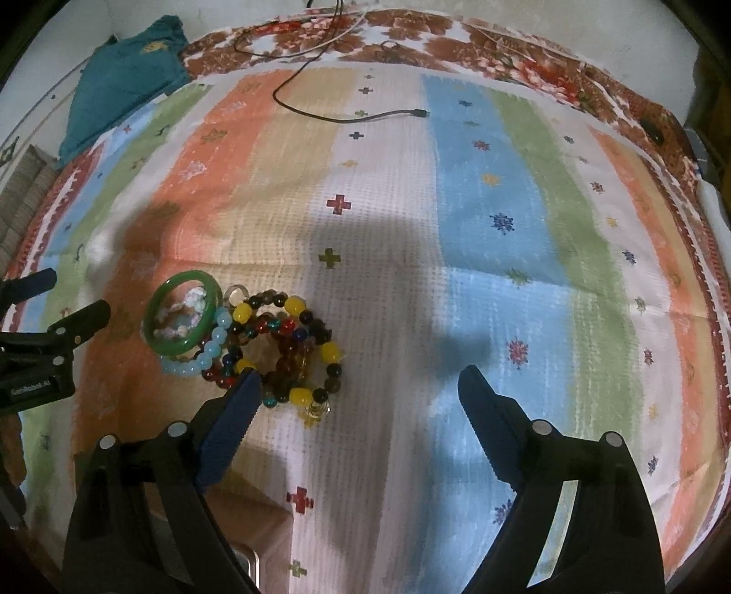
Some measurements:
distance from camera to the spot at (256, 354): 7.1 inches
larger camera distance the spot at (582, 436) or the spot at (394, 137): The spot at (394, 137)
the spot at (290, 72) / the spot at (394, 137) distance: 11.1 inches
